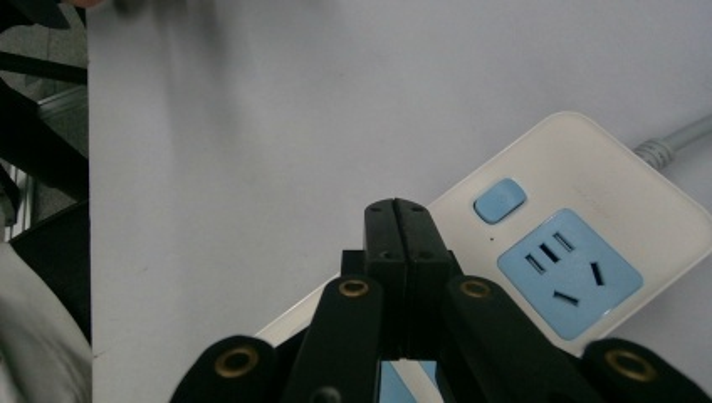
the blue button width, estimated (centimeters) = 1.0
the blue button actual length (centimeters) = 1.8
